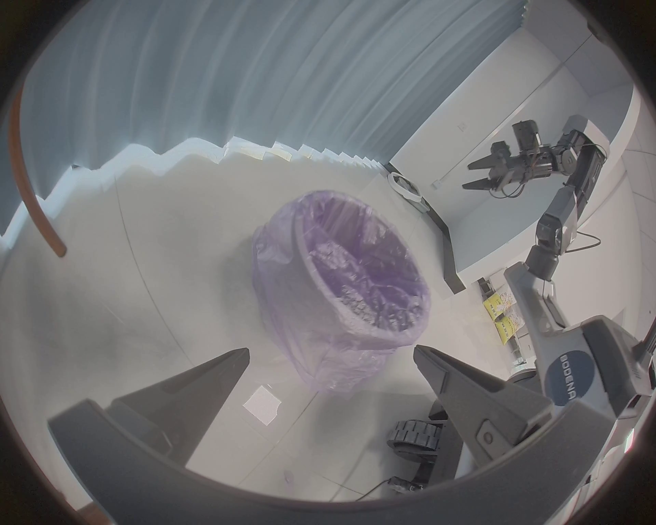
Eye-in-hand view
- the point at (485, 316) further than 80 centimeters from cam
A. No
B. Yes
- B.
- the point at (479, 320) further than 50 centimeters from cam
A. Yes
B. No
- A.
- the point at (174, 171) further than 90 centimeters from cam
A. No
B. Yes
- A.
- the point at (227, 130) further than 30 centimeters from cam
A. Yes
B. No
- A.
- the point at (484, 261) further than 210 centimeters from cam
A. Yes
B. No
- B.
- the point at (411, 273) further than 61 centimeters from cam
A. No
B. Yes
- A.
